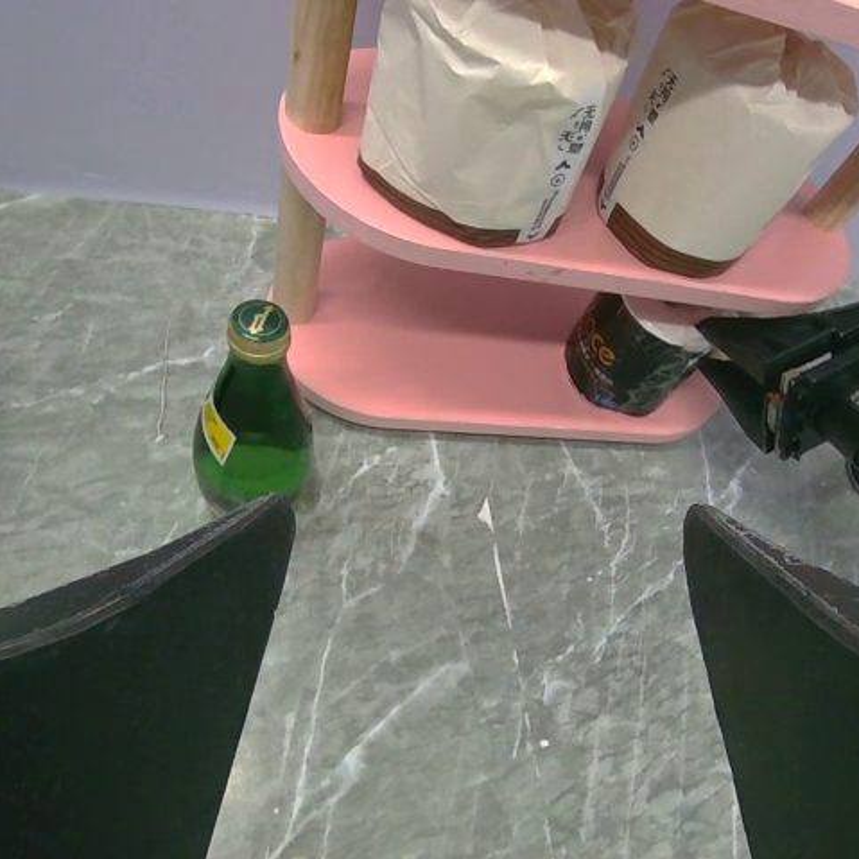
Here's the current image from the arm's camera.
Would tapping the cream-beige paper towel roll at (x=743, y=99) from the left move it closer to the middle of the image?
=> no
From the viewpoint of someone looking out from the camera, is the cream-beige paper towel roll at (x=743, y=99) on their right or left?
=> right
